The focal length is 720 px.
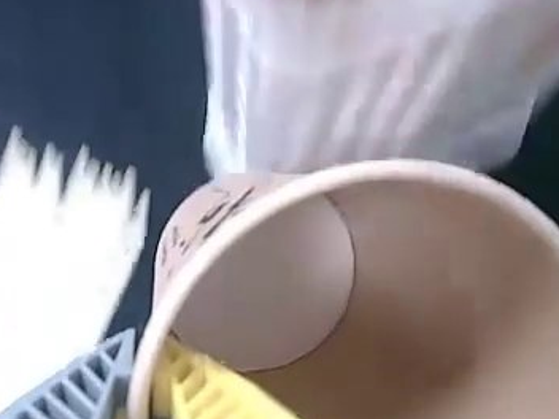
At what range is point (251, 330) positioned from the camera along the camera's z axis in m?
0.192

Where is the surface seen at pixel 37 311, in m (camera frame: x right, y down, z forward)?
(-0.107, 0.046, 0.309)

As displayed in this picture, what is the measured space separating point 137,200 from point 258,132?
94 millimetres

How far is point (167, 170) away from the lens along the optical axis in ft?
1.092

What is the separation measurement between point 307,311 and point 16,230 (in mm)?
178

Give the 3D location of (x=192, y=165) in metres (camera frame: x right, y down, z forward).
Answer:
(-0.040, -0.020, 0.334)

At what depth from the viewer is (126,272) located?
1.042 ft

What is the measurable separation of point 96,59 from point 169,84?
0.126 ft

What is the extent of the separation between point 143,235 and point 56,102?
0.079 m

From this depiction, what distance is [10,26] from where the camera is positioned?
345mm

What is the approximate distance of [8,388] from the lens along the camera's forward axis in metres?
0.300

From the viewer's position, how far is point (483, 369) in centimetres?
15.2

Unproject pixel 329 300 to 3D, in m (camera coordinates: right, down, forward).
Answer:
(0.013, 0.024, 0.194)

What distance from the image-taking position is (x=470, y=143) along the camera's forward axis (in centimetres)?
33.8

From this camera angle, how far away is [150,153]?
334mm

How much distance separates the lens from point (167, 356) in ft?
0.389
